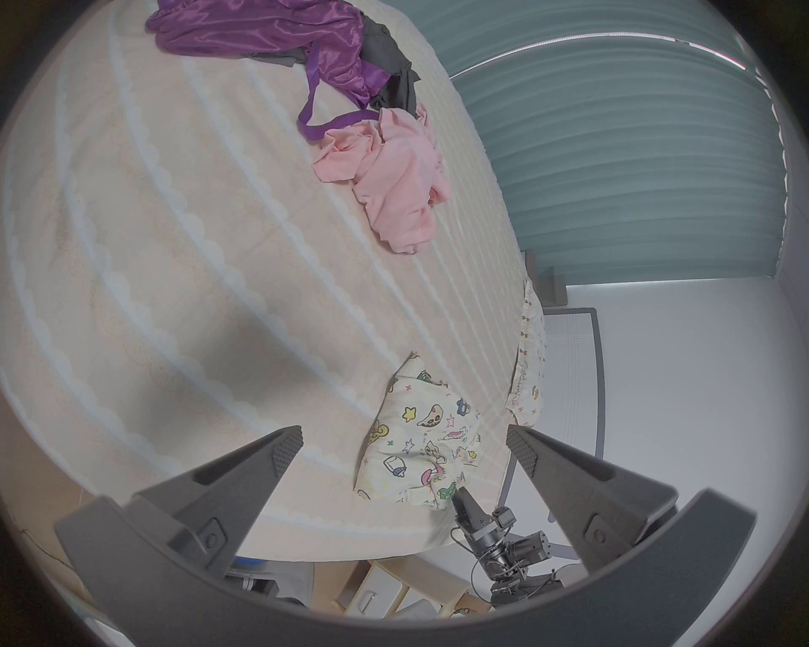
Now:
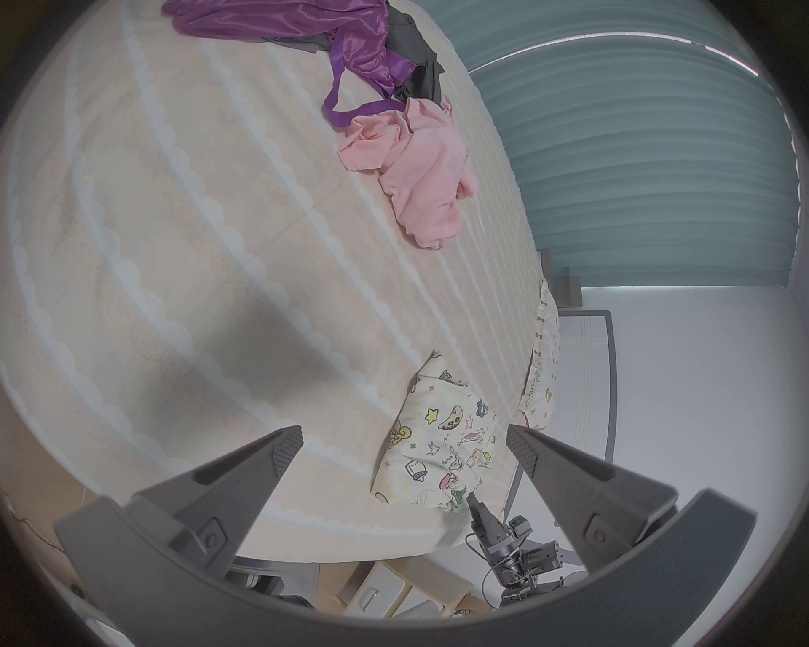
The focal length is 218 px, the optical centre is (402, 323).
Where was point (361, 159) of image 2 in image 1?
[334, 170]
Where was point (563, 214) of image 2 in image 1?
[546, 214]
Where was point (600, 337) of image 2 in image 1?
[585, 334]
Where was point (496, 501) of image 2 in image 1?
[488, 499]
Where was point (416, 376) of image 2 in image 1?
[394, 376]
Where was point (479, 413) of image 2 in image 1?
[460, 412]
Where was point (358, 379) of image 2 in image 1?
[335, 380]
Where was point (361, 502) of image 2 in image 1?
[344, 500]
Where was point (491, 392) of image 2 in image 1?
[475, 391]
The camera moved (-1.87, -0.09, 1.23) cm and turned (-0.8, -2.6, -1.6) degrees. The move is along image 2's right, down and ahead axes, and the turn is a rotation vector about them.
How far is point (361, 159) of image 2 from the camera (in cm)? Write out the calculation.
Same point in image 1: (334, 170)
Lens distortion: too large to triangulate
Estimated depth ≈ 21.1 cm
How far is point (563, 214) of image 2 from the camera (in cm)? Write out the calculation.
Same point in image 1: (546, 214)
Lens distortion: too large to triangulate
Estimated depth ≈ 114.3 cm
